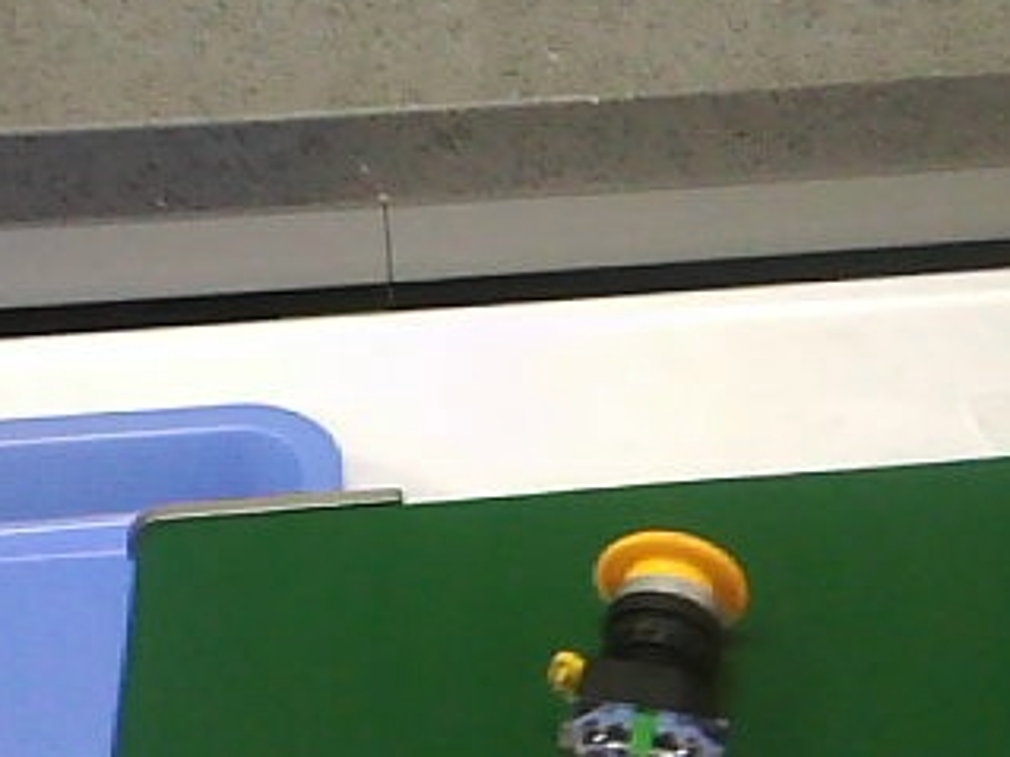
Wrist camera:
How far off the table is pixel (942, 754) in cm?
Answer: Around 6.9 cm.
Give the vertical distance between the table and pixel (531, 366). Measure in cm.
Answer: Around 0.0 cm.
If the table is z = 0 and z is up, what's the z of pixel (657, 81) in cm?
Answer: Around 9.1 cm.
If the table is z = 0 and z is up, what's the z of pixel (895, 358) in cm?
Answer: Around 0.0 cm.
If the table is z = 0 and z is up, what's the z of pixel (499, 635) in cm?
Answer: Around 6.6 cm.
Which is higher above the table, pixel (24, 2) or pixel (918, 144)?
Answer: Pixel (24, 2).
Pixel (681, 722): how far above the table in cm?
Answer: Around 9.5 cm.
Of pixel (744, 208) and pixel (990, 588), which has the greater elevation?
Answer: Pixel (990, 588).
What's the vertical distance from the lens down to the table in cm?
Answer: Around 39.1 cm.
